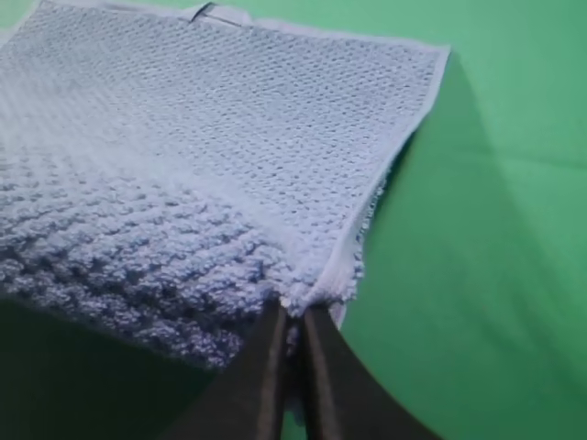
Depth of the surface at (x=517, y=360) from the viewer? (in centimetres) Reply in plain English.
It's about 29.0 centimeters away.
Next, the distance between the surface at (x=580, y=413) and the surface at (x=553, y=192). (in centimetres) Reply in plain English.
Best guess: 14.5 centimeters.
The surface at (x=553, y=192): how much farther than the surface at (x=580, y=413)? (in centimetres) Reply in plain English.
by 4.8 centimeters
